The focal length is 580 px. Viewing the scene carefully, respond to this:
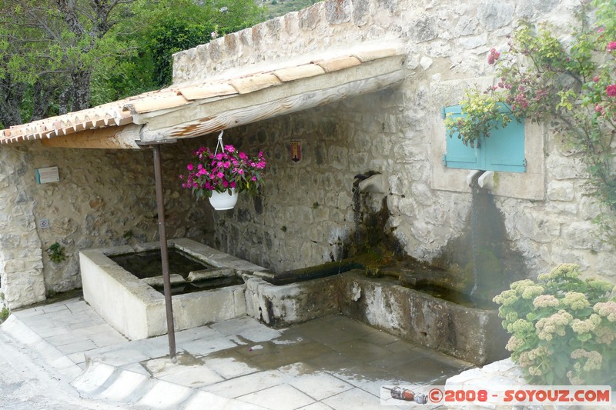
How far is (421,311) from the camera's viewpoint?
467 centimetres

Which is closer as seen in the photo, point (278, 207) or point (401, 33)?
point (401, 33)

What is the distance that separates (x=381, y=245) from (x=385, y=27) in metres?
2.14

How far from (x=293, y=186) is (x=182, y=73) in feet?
13.2

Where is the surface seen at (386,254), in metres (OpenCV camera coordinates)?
(0.79, 0.49, 5.80)

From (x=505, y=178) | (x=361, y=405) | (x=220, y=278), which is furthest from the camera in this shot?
(x=220, y=278)

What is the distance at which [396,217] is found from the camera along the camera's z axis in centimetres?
569

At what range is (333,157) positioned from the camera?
654 centimetres

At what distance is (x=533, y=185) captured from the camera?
4285 millimetres

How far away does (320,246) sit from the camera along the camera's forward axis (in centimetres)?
695

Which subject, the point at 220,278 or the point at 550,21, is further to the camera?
the point at 220,278

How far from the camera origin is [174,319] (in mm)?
5527

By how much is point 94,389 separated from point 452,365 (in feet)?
9.35

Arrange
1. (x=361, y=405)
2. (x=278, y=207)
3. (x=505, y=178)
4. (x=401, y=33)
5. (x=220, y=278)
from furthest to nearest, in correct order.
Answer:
1. (x=278, y=207)
2. (x=220, y=278)
3. (x=401, y=33)
4. (x=505, y=178)
5. (x=361, y=405)

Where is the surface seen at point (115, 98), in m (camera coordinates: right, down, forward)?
(-5.99, -3.32, 18.08)

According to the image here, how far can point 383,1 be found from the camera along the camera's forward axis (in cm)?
553

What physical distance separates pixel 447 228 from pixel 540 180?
1072 mm

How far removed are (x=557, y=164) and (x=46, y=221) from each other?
21.7 feet

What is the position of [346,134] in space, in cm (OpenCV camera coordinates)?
(41, -77, 626)

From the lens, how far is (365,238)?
6102mm

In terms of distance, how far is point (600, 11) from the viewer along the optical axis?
3461 mm

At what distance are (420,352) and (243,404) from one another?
4.98ft

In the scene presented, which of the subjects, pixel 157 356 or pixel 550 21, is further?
pixel 157 356
